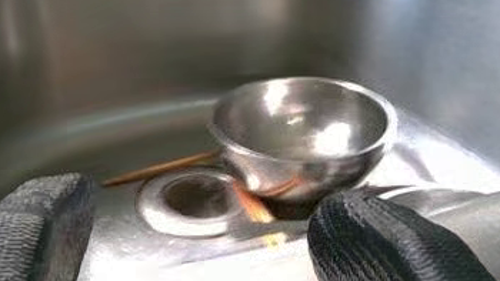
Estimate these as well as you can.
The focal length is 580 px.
<question>Exceeds 180 mm in width: the small steel bowl? Write 1 for yes and 0 for no.</question>
<answer>0</answer>
<question>Need depth of the sink drain from the camera.</question>
<answer>514 mm</answer>
<question>How far is the small steel bowl from where the picture was taken?</question>
<answer>521 mm</answer>
<question>Straight-line distance, the sink drain at pixel [192, 203] to the small steel bowl at pixel [299, 139]?</question>
<answer>112 mm</answer>
